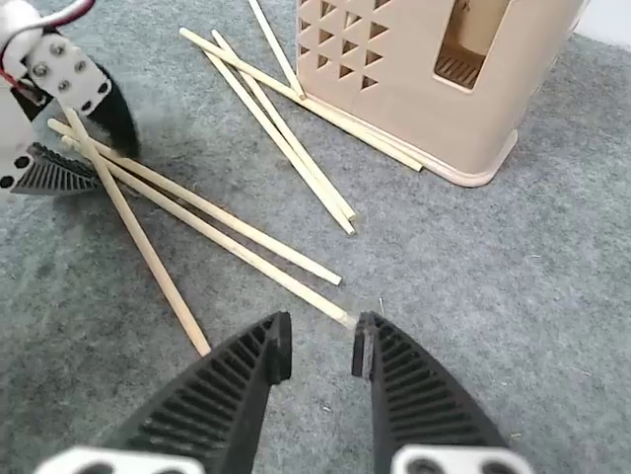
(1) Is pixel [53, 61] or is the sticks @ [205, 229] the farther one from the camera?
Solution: The sticks @ [205, 229].
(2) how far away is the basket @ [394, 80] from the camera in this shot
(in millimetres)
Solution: 239 mm.
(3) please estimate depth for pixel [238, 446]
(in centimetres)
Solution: 8.3 cm.
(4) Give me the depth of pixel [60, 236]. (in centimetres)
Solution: 21.7 cm.
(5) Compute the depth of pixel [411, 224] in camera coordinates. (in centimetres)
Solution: 23.9 cm.
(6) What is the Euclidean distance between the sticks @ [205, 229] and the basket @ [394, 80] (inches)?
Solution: 5.0 in.
